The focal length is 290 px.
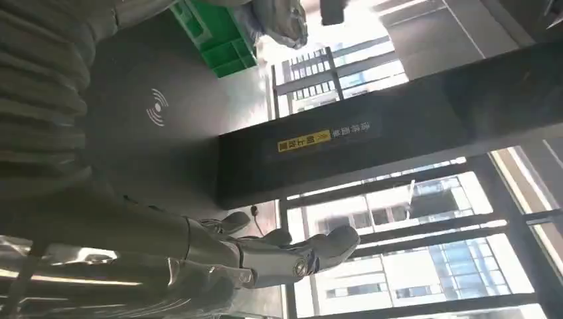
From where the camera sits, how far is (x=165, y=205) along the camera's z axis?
1.020 ft
